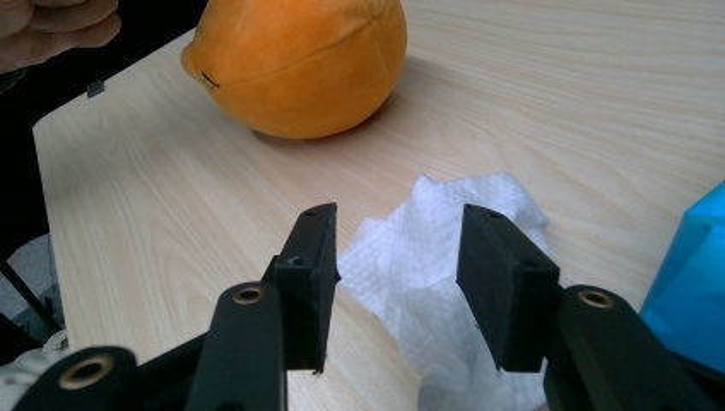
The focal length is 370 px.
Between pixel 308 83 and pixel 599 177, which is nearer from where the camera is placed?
pixel 599 177

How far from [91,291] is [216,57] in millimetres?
166

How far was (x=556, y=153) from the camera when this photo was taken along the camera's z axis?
7.75 inches

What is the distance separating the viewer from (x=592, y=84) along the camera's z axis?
22.2cm

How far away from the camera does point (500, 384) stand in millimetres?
116

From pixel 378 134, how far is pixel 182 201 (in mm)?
149

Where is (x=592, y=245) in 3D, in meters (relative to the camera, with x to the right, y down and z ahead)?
(0.100, 0.017, 0.159)

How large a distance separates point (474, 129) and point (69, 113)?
0.484 metres

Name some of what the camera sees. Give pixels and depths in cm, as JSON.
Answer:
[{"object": "crumpled white wipe", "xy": [445, 257], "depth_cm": 12.6}]

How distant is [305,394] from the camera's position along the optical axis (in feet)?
0.504

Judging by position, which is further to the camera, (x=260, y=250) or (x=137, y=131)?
(x=137, y=131)

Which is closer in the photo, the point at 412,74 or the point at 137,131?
the point at 412,74

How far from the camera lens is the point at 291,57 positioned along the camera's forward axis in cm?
19.6

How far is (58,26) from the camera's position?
0.689ft

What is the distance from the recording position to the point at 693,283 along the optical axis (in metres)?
0.094

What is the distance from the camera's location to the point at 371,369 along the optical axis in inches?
6.01

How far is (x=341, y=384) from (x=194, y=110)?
30.3 cm

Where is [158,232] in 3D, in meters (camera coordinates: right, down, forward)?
(-0.138, 0.017, 0.252)
